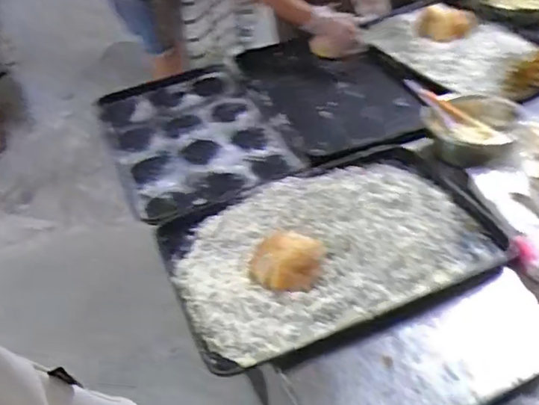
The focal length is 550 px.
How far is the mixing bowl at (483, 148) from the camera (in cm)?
121.2
